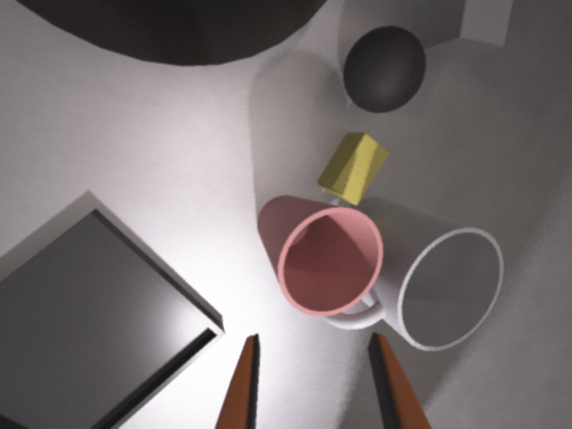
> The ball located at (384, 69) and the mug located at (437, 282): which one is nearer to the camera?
ball
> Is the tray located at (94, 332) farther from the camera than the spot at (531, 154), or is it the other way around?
spot at (531, 154)
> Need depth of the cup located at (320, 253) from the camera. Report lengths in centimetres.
23.5
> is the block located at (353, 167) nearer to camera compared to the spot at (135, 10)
no
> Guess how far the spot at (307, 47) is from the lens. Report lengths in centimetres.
22.7
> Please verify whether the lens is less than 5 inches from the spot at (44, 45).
no
